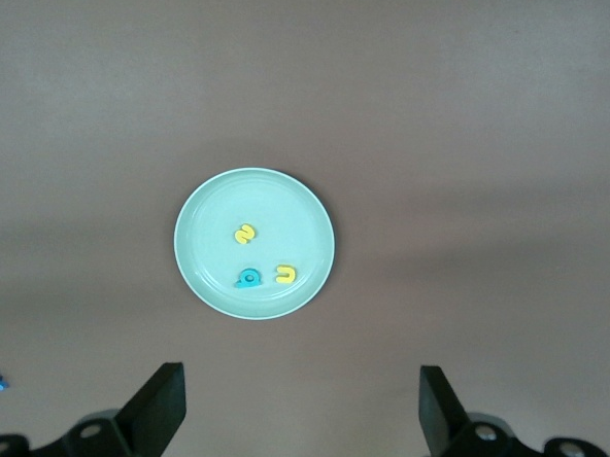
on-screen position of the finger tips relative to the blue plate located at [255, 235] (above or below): below
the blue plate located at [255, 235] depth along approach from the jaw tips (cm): 35.8
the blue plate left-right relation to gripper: left
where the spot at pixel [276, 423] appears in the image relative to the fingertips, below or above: below
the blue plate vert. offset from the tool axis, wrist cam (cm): up 1.1
